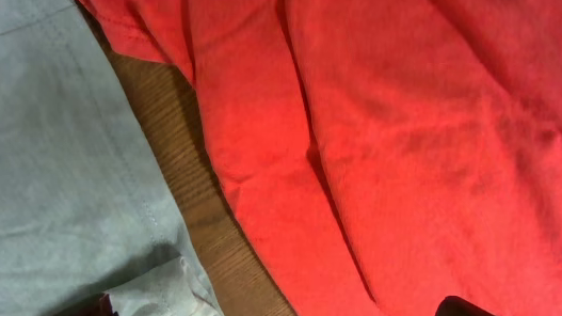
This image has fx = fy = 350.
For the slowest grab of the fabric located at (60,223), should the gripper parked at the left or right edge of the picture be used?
right
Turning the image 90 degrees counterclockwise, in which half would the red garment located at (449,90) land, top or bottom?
top
